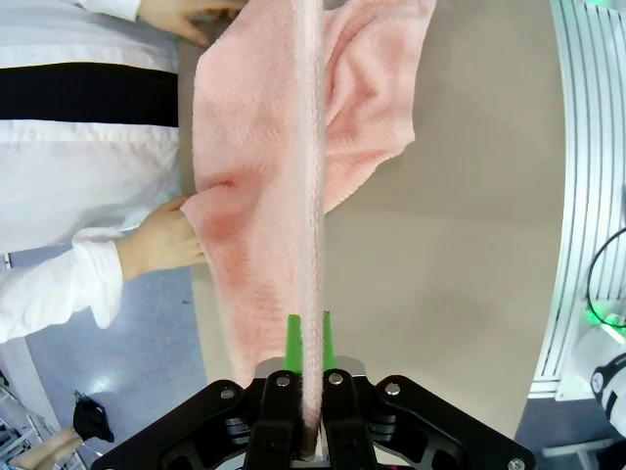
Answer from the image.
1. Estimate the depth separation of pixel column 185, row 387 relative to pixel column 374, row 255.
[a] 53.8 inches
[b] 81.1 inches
a
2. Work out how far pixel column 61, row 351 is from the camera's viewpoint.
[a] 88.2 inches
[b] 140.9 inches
a
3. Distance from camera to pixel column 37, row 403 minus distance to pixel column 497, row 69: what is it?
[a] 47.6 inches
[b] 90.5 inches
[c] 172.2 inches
b
